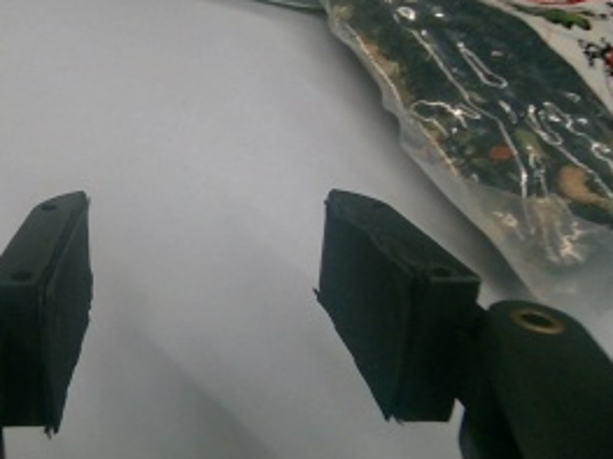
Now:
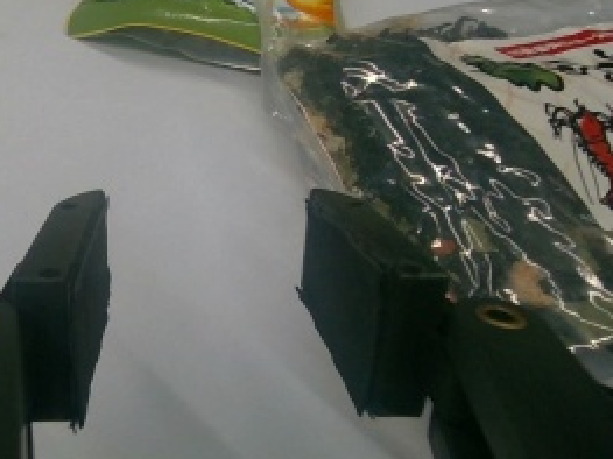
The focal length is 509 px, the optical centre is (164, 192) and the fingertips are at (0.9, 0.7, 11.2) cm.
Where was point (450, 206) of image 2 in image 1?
[504, 118]
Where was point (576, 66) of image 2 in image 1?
[596, 13]
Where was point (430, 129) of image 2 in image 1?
[480, 54]
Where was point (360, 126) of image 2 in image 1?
[414, 52]
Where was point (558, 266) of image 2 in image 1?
[602, 170]
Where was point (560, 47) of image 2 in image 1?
out of view
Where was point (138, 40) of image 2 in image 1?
out of view
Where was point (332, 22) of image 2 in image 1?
out of view
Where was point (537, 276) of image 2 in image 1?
[583, 177]
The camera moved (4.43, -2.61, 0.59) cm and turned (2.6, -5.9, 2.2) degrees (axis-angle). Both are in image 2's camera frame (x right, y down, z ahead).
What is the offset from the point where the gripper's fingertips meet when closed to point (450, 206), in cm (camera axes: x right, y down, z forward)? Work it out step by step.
Same point in image 1: (504, 118)
Lens distortion: small
With the camera's turn undone = (504, 118) rotated by (-2.6, 5.9, -2.2) degrees = (580, 122)
Parallax in x = 580 − 450 = 130 px
Pixels from centre = 580 − 164 = 416 px
Depth = (focal length × move right − pixels from centre × move ahead) / parallax = (509 × 4.43 − 416 × 0.59) / 130 = (2254.87 − 245.44) / 130 = 2009.43 / 130 = 15.5 cm
Right of the camera = (x − centre x) × depth / focal length = (450 − 164) × 15.5 / 509 = 8.7 cm
Down from the camera = (y − centre y) × depth / focal length = (206 − 192) × 15.5 / 509 = 0.4 cm
Offset = (right, down, depth) − fingertips = (8.7, 0.4, 15.5) − (0.9, 0.7, 11.2) = (7.8, -0.3, 4.3) cm
Between the fingers? no
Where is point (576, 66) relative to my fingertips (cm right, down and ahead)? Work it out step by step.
Same point in image 1: (596, 13)
Lens distortion: small
With the camera's turn undone = (596, 13) rotated by (-2.6, 5.9, -2.2) degrees = (679, 3)
Parallax in x = 679 − 576 = 103 px
Pixels from centre = 679 − 164 = 515 px
Depth = (focal length × move right − pixels from centre × move ahead) / parallax = (509 × 4.43 − 515 × 0.59) / 103 = (2254.87 − 303.85) / 103 = 1951.02 / 103 = 18.9 cm
Right of the camera ≈ 15.5 cm
Down from the camera ≈ -4.8 cm
Offset = (right, down, depth) − fingertips = (15.5, -4.8, 18.9) − (0.9, 0.7, 11.2) = (14.6, -5.5, 7.7) cm
Between the fingers? no
